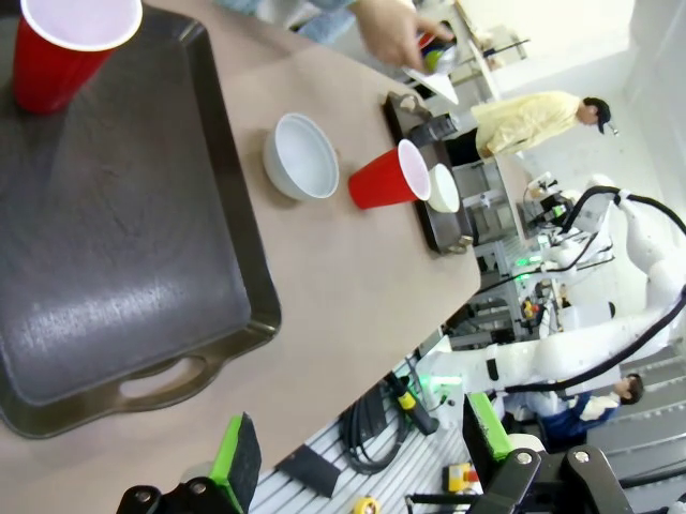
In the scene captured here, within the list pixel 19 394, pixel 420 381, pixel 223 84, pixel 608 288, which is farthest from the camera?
pixel 608 288

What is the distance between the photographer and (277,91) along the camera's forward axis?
19.76 inches

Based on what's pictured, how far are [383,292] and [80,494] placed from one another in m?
0.489

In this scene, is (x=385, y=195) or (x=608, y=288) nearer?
(x=385, y=195)

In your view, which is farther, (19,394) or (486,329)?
(486,329)

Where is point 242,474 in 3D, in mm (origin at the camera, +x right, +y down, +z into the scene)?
(-27, 61, 100)

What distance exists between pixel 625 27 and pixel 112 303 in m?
4.918

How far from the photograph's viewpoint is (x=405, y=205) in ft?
2.437

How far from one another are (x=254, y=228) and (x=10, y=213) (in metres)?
0.239

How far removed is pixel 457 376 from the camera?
88.6cm

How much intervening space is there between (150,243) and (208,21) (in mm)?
313

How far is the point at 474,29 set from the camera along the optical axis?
366.0 cm

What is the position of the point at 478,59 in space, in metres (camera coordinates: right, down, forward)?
(1.585, -2.266, 3.663)

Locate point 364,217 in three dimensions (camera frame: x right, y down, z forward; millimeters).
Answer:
(48, -75, 608)

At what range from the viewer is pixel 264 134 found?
0.466 metres

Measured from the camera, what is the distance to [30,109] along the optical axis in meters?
0.223

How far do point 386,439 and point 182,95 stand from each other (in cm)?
70.1

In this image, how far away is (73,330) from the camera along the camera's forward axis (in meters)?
0.245

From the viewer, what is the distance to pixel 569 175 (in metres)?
4.057

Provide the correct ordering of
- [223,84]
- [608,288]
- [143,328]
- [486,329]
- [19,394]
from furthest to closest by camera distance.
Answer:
1. [608,288]
2. [486,329]
3. [223,84]
4. [143,328]
5. [19,394]

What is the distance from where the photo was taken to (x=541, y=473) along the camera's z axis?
7.4 centimetres

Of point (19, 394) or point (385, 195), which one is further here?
point (385, 195)

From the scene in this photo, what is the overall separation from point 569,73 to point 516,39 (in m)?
0.733
